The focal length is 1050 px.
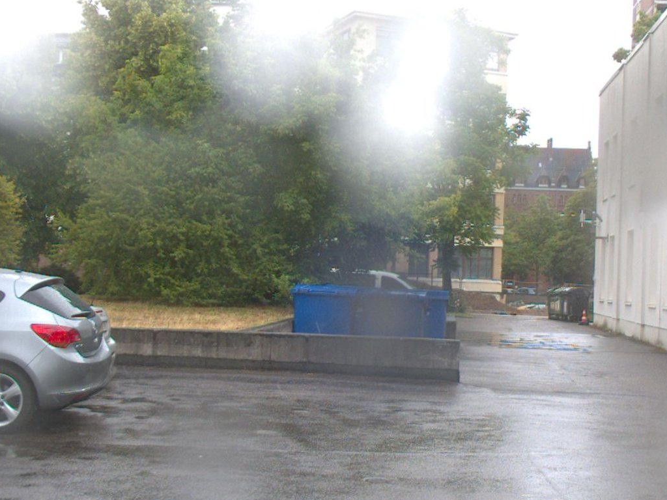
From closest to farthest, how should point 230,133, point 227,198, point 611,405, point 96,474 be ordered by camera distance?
1. point 96,474
2. point 611,405
3. point 227,198
4. point 230,133

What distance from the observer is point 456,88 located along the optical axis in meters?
53.8

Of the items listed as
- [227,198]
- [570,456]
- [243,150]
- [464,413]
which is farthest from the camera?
[243,150]

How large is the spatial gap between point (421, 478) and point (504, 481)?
2.25 feet

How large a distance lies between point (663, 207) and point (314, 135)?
9.20 metres

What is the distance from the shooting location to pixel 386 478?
853cm

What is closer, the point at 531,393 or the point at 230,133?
the point at 531,393

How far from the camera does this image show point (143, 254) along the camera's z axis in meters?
24.0

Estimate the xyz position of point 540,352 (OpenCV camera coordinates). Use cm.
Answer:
(488, 231, 2463)

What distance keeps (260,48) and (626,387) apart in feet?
38.4

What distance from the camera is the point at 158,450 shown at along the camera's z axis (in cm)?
921

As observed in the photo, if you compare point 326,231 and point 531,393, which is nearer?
point 531,393

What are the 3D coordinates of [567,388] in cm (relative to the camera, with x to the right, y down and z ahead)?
(343, 193, 1529)

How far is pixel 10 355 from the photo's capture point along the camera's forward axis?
9.76m

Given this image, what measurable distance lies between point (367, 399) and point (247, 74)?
11.4m

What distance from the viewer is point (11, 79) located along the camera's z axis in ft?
121

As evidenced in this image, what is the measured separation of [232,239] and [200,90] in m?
3.30

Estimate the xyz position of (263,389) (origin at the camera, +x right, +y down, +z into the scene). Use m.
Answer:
(-0.91, 1.74, 13.76)

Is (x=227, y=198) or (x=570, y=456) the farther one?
(x=227, y=198)

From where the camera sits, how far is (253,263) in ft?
79.7

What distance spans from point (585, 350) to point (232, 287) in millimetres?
9268

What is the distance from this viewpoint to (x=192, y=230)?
23.4 metres

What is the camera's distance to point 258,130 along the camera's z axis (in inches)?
1027
